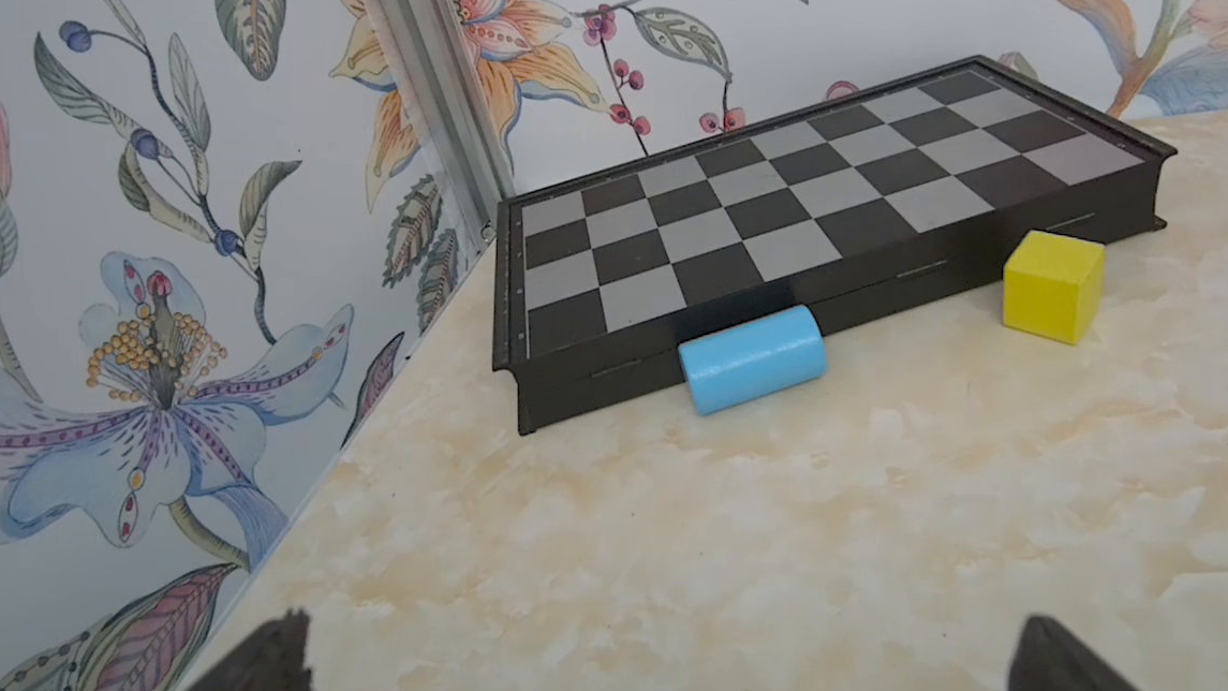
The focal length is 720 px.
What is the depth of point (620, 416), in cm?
31.7
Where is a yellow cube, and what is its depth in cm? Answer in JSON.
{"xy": [1053, 266], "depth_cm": 28.8}
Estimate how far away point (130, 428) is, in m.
0.310
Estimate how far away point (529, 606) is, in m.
0.251
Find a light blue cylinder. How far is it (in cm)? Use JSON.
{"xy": [760, 356], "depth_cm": 29.4}
